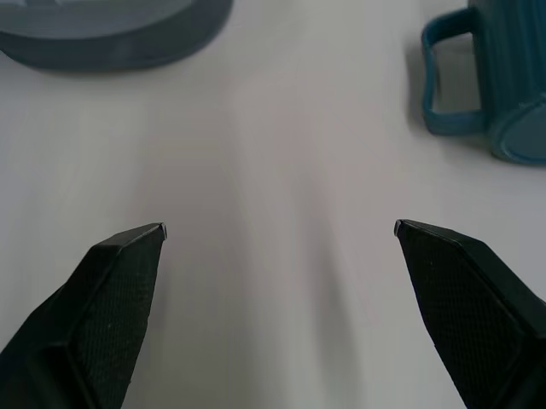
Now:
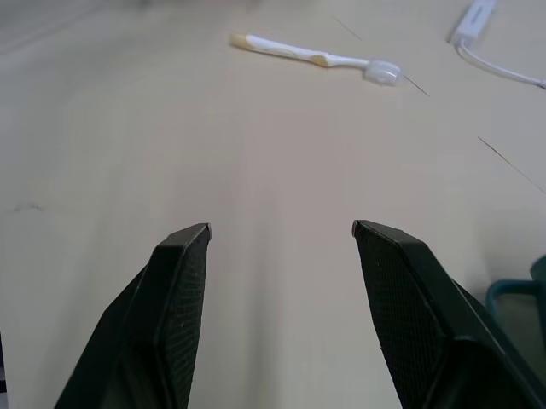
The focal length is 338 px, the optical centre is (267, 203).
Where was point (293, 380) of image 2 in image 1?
[217, 154]
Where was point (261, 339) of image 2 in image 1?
[183, 128]
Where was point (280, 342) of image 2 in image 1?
[202, 126]
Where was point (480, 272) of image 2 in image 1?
[406, 43]
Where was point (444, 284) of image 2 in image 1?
on the gripper
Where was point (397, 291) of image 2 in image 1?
on the gripper
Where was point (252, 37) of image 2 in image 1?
out of view
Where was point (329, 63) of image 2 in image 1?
out of view
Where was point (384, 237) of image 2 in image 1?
on the gripper
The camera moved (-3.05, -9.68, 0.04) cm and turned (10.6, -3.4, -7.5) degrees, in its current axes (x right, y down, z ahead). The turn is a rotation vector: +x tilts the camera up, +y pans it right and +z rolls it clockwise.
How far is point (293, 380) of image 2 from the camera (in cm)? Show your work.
In image 1: (217, 154)
Lens distortion: small
Corrected for the turn = (217, 154) rotated by (-10.6, 3.4, 7.5) degrees = (240, 212)
Disparity in y = 212 - 380 = -168 px
Pixels from centre = 212 - 203 = 9 px
Depth = (focal length × move down - pixels from centre × move ahead) / disparity = (338 × (-9.68) - 9 × 0.04) / (-168) = (-3271.84 - 0.36) / (-168) = -3272.2 / (-168) = 19.5 cm
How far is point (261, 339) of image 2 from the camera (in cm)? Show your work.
In image 1: (183, 128)
Lens distortion: small
Corrected for the turn = (183, 128) rotated by (-10.6, 3.4, 7.5) degrees = (212, 184)
Disparity in y = 184 - 339 = -155 px
Pixels from centre = 184 - 203 = -19 px
Depth = (focal length × move down - pixels from centre × move ahead) / disparity = (338 × (-9.68) - (-19) × 0.04) / (-155) = (-3271.84 - (-0.76)) / (-155) = -3271.08 / (-155) = 21.1 cm
